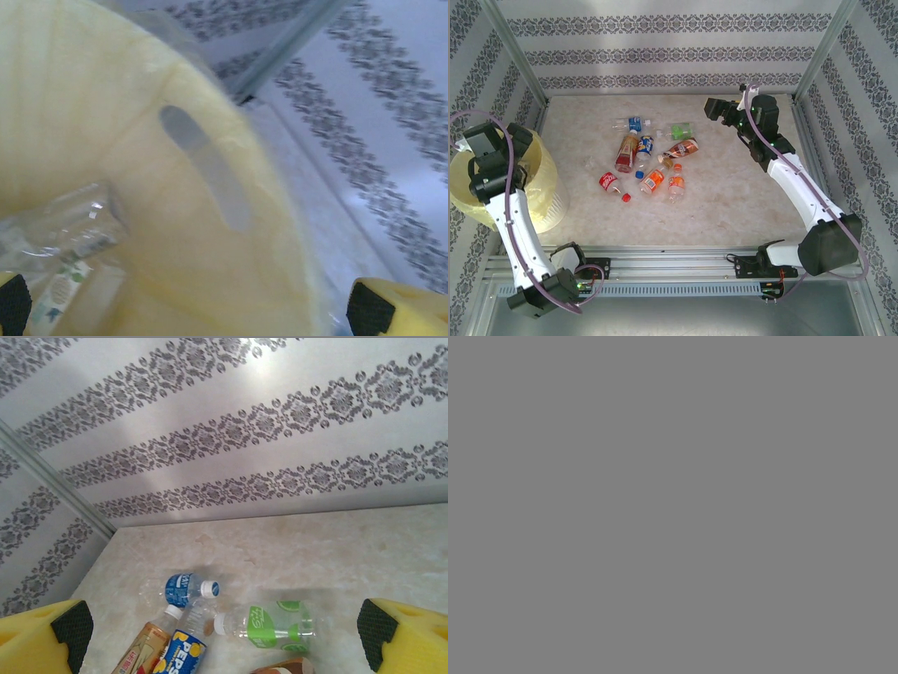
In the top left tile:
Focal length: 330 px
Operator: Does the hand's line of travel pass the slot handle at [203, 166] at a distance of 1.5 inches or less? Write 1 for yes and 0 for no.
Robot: 1
